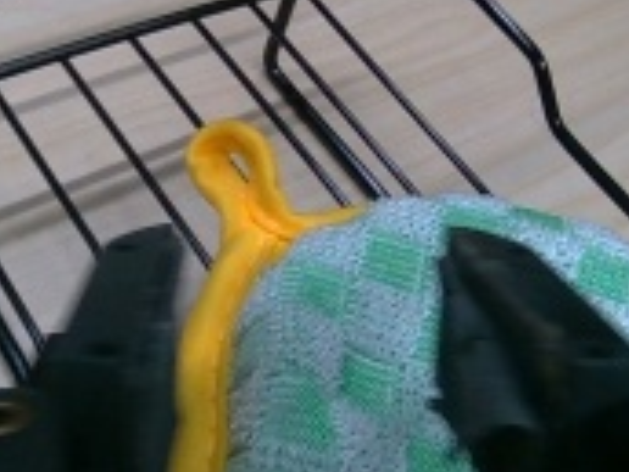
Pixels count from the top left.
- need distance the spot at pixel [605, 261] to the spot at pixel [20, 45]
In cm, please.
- 16.5 centimetres
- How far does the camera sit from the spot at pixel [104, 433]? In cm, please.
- 7.2 centimetres
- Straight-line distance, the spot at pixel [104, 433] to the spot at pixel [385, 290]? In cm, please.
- 5.5 centimetres
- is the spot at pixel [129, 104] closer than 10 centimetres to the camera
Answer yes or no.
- no
